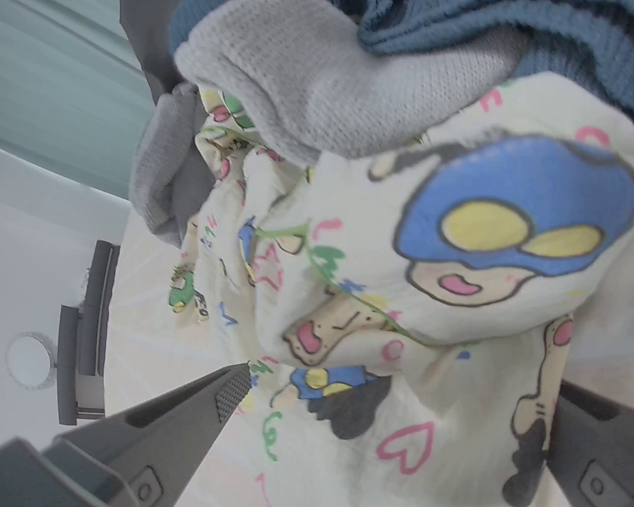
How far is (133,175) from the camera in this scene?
16.1 cm

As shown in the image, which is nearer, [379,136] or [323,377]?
[379,136]

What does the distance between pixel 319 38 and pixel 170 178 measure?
0.479 ft

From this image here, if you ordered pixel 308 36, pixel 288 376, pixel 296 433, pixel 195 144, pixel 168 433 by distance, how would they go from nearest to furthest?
pixel 168 433 < pixel 308 36 < pixel 296 433 < pixel 288 376 < pixel 195 144

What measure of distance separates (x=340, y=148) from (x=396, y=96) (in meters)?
0.026

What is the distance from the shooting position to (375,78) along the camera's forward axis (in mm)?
78

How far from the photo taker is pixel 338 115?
0.248 ft

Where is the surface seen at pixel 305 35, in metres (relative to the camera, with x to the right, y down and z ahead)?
(-0.008, -0.079, 0.075)

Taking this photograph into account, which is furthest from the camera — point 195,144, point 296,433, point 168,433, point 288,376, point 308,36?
point 195,144

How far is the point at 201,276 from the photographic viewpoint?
19.2cm

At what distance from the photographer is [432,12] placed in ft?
0.194

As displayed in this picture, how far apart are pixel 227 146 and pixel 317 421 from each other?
0.177 meters

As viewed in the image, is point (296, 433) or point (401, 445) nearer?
point (401, 445)

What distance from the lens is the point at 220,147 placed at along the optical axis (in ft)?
0.568

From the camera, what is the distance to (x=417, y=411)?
75 mm

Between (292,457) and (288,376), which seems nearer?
(292,457)

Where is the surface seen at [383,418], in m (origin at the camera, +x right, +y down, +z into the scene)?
(0.022, 0.061, 0.081)

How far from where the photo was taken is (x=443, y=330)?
0.233 feet

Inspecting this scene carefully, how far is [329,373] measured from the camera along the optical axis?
0.103 metres

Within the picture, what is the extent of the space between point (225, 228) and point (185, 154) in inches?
2.71

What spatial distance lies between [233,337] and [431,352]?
0.118m

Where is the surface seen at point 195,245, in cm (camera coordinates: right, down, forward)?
(-10.2, -0.5, 20.5)

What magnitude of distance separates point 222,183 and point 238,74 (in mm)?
110
